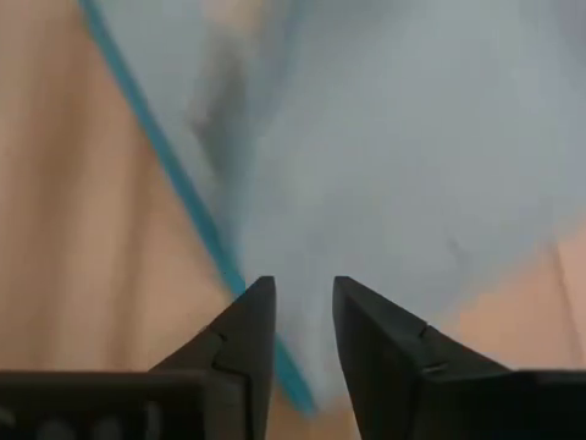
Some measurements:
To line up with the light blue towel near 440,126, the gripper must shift right.
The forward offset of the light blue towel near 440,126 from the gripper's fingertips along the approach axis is 8.2 cm.
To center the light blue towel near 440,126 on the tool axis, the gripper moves 6.5 cm to the right and 3.4 cm up.
